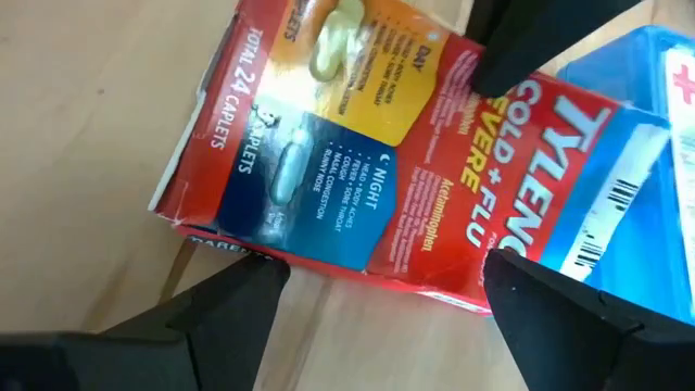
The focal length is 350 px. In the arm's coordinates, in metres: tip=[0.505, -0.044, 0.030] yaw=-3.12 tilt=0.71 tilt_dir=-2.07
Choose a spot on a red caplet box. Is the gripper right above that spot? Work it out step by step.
Red caplet box: pixel (369, 163)
Spot straight below the gripper: (383, 259)
Offset right in the picture ≈ -0.014 m
Offset up in the picture ≈ 0.023 m
Picture right, in the arm's axes = (cos(yaw), sin(yaw)) = (cos(-3.12), sin(-3.12)) = (-1.000, -0.022)
Picture up, in the arm's axes = (-sin(yaw), cos(yaw)) = (0.022, -1.000)
Move = offset right × picture right + offset up × picture up = -0.014 × (-1.000, -0.022) + 0.023 × (0.022, -1.000) = (0.015, -0.023) m
Goal = tip + move = (0.505, -0.044) + (0.015, -0.023) = (0.520, -0.067) m
Distance to move = √(0.015² + (-0.023)²) = 0.027 m
Lined up (within 0.02 m)? 0.027 ≥ 0.02, so no
